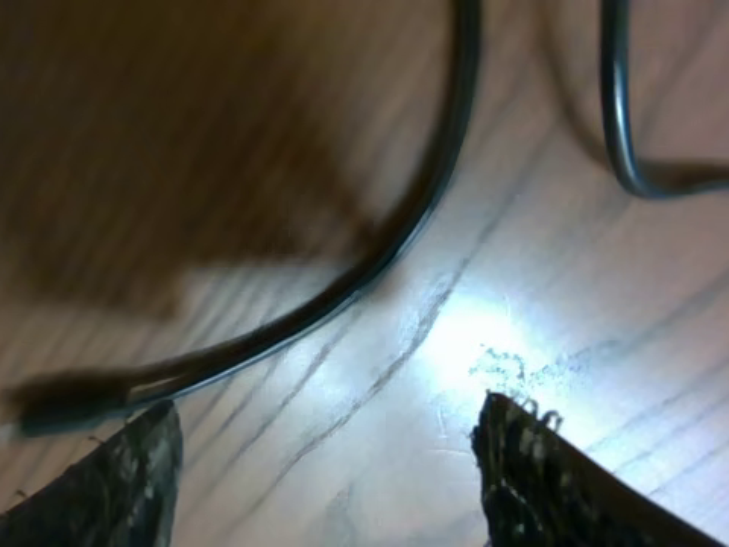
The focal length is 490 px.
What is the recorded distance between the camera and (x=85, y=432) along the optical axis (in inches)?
4.58

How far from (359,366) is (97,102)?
0.269 feet

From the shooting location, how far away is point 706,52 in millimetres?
110

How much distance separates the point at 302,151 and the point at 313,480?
87 mm

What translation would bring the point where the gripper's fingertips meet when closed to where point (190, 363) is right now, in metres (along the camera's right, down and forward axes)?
(-0.033, -0.013, 0.020)

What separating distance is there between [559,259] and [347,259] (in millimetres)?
51

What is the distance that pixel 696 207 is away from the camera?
0.402 feet

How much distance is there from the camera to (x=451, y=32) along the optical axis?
10.0 centimetres

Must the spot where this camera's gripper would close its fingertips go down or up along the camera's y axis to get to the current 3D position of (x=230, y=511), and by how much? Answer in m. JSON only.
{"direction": "down", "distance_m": 0.031}

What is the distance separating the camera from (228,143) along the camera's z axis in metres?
0.099

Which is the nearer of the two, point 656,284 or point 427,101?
point 427,101

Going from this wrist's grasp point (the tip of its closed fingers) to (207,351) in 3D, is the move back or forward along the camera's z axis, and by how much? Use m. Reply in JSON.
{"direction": "forward", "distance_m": 0.020}

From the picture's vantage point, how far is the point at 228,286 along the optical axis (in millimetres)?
110

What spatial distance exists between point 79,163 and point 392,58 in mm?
67

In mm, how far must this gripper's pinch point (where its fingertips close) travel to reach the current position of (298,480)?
44

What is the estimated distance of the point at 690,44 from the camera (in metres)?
0.109

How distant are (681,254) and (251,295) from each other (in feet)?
0.342

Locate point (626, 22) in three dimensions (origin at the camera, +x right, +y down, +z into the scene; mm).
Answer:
(53, -51, 104)

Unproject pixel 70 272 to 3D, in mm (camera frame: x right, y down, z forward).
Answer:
(-65, 0, 103)

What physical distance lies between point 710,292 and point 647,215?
3.0cm

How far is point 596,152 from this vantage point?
0.372ft

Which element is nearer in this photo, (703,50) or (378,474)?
(703,50)

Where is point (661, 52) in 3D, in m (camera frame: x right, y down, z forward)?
(0.062, -0.046, 0.108)

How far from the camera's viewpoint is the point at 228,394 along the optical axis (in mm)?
119

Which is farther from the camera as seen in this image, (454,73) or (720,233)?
(720,233)
